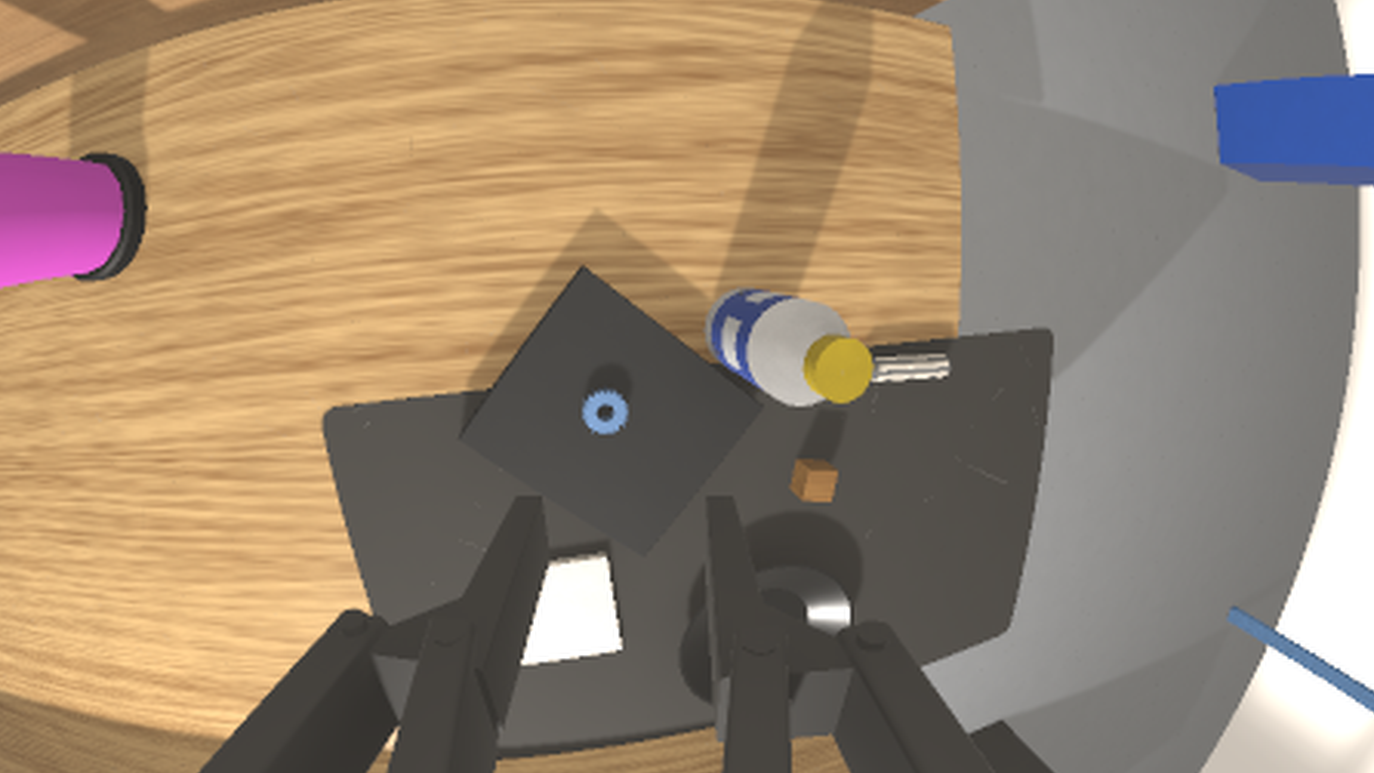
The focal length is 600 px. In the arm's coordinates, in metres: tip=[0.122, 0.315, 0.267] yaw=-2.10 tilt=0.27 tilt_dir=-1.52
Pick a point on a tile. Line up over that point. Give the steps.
Tile: at (574, 611)
Spot straight below the gripper: (565, 337)
Offset right in the image ≈ -0.008 m
Offset up in the image ≈ -0.199 m
Image right, in the arm's axes = (cos(yaw), sin(yaw)) = (cos(-2.10), sin(-2.10)) = (-0.505, -0.863)
Image up, in the arm's axes = (-sin(yaw), cos(yaw)) = (0.863, -0.505)
Move = offset right · image right + offset up · image up = -0.008 · (-0.505, -0.863) + (-0.199) · (0.863, -0.505) = (-0.168, 0.107) m
Goal = tip + move = (0.122, 0.315) + (-0.168, 0.107) = (-0.046, 0.422) m
Distance to move = √((-0.168)² + 0.107²) = 0.199 m
Already lined up (within 0.02 m)? 0.199 ≥ 0.02, so no
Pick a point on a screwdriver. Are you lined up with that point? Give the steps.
Screwdriver: at (910, 368)
Spot straight below the gripper: (565, 337)
Offset right in the image ≈ 0.241 m
Offset up in the image ≈ -0.033 m
Image right, in the arm's axes = (cos(yaw), sin(yaw)) = (cos(-2.10), sin(-2.10)) = (-0.505, -0.863)
Image up, in the arm's axes = (-sin(yaw), cos(yaw)) = (0.863, -0.505)
Move = offset right · image right + offset up · image up = 0.241 · (-0.505, -0.863) + (-0.033) · (0.863, -0.505) = (-0.150, -0.191) m
Goal = tip + move = (0.122, 0.315) + (-0.150, -0.191) = (-0.028, 0.124) m
Distance to move = √((-0.150)² + (-0.191)²) = 0.243 m
Lined up (within 0.02 m)? 0.243 ≥ 0.02, so no
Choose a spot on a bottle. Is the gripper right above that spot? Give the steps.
Bottle: at (787, 346)
Spot straight below the gripper: (565, 337)
Offset right in the image ≈ 0.101 m
Offset up in the image ≈ 0.004 m
Image right, in the arm's axes = (cos(yaw), sin(yaw)) = (cos(-2.10), sin(-2.10)) = (-0.505, -0.863)
Image up, in the arm's axes = (-sin(yaw), cos(yaw)) = (0.863, -0.505)
Move = offset right · image right + offset up · image up = 0.101 · (-0.505, -0.863) + 0.004 · (0.863, -0.505) = (-0.048, -0.089) m
Goal = tip + move = (0.122, 0.315) + (-0.048, -0.089) = (0.074, 0.226) m
Distance to move = √((-0.048)² + (-0.089)²) = 0.101 m
Lined up (within 0.02 m)? 0.101 ≥ 0.02, so no
